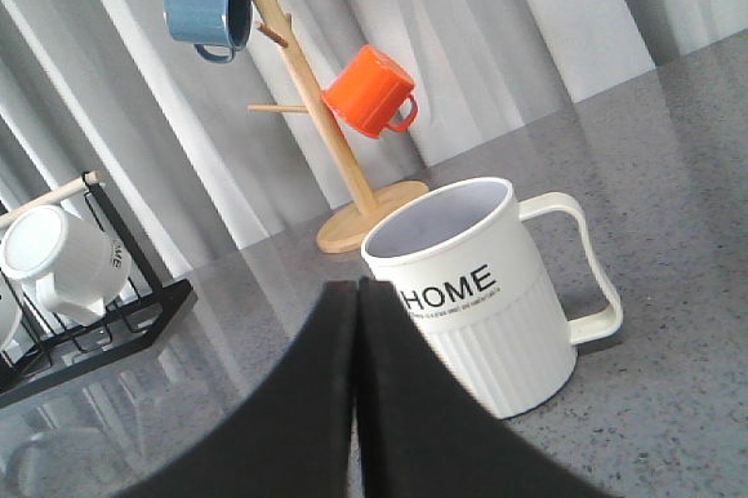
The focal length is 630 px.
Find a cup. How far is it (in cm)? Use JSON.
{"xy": [459, 258], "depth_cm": 28.5}
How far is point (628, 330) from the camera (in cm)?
33.1
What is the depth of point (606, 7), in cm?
69.6
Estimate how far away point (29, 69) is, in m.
0.826
